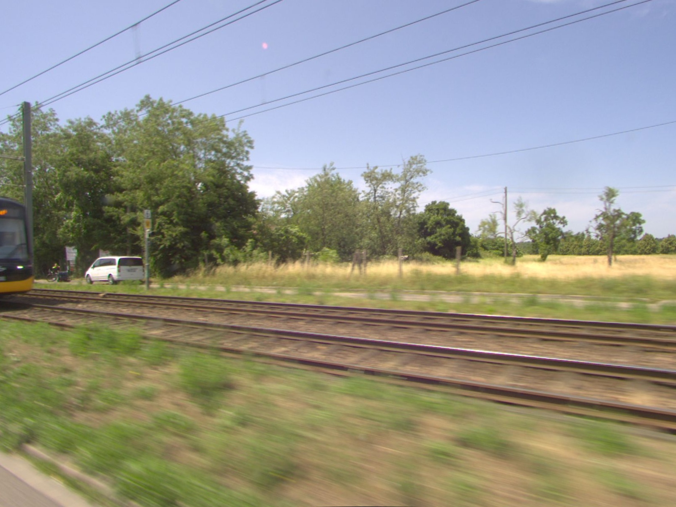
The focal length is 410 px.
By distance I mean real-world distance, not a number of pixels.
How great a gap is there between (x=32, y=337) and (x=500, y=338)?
767cm

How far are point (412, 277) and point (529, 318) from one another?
34.8 ft

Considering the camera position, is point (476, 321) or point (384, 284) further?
point (384, 284)

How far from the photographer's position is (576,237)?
161 feet

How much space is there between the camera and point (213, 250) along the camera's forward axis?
29.5 meters

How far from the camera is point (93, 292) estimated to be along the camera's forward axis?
19.4m

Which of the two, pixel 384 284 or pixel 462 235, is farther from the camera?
pixel 462 235

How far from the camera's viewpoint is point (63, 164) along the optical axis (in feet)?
116

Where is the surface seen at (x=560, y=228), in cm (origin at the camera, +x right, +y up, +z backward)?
(2853, 306, -5140)

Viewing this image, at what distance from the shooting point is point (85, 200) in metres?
34.7

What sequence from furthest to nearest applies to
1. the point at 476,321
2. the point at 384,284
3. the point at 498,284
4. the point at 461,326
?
the point at 384,284
the point at 498,284
the point at 476,321
the point at 461,326

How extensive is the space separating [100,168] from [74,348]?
37.0 metres

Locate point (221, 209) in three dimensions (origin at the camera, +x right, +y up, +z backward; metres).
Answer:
(-8.53, 3.09, -31.34)

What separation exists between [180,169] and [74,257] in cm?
2153

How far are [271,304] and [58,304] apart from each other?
7.65 metres

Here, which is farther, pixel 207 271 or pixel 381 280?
pixel 207 271

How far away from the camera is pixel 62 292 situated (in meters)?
20.7

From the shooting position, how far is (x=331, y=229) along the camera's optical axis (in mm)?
42919

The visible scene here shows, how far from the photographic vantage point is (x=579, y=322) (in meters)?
8.53

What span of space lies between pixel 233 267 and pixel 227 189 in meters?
9.39

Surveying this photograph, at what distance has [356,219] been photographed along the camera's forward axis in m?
51.2

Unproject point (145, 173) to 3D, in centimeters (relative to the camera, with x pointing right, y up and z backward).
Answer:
(-1503, 601, -3373)

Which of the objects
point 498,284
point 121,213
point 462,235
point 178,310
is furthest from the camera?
point 462,235
